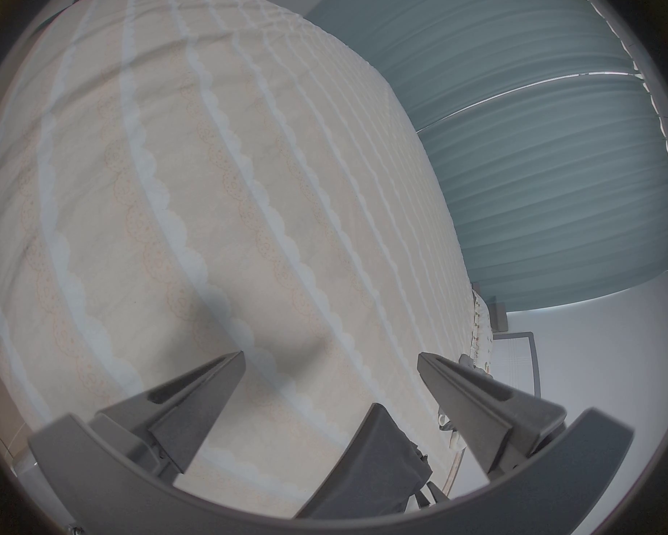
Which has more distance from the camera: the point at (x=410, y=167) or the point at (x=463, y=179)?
point at (x=463, y=179)
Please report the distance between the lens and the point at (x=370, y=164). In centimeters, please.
31.4
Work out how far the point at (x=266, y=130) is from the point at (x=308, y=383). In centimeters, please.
25.2
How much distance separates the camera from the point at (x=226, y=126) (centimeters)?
13.1
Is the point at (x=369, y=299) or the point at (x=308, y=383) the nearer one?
point at (x=308, y=383)
